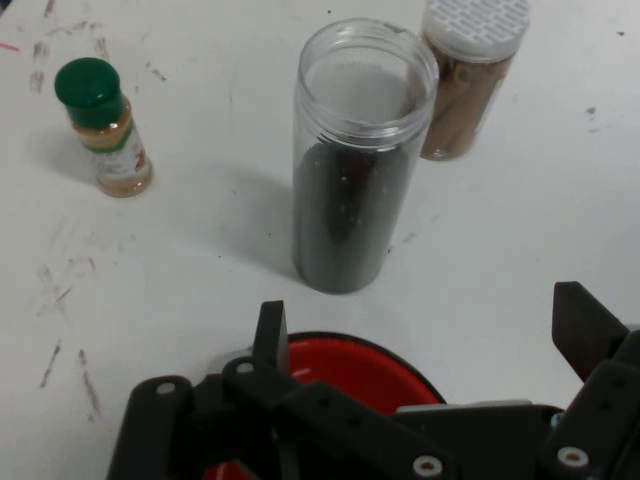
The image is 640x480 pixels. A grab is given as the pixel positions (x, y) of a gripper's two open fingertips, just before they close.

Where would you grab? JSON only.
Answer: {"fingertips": [[52, 129], [147, 99]]}

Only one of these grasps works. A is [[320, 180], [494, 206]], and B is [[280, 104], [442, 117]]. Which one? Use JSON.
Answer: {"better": "B", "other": "slips"}

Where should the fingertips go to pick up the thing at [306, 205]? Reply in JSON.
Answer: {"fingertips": [[274, 104], [448, 134]]}

